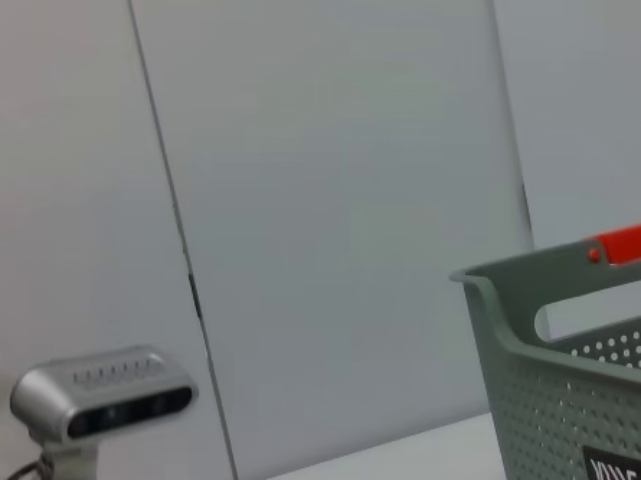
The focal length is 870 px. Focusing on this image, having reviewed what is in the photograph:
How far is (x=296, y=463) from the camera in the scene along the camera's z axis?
2.913ft

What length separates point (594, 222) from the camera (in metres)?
0.846

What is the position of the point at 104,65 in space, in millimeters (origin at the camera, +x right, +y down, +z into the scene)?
(-206, -166, 849)

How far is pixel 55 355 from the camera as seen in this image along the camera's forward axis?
2.757 feet

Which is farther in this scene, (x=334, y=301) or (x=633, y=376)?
(x=334, y=301)

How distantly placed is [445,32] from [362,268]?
268 millimetres

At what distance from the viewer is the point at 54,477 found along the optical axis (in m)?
0.496

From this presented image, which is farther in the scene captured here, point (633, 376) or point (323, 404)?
point (323, 404)

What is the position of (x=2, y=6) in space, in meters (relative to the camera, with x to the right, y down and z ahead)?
(-0.292, -0.215, 0.827)

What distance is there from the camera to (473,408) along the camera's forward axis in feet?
3.067

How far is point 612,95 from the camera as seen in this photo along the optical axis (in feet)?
2.574

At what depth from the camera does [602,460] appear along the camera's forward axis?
0.422 m

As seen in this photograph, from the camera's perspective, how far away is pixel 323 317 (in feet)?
2.954

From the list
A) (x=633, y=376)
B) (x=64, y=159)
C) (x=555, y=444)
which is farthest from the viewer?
(x=64, y=159)

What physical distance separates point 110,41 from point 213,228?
203 millimetres

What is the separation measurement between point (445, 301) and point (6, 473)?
0.531 m

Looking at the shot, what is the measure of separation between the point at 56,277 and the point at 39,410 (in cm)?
37.7

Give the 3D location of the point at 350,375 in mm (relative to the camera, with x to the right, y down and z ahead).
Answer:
(32, 141, 907)

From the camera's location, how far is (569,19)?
0.821 metres

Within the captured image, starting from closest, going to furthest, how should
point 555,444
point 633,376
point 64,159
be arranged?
point 633,376
point 555,444
point 64,159

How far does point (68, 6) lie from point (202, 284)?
11.46 inches

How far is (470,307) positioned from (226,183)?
15.81 inches

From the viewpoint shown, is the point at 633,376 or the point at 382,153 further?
the point at 382,153
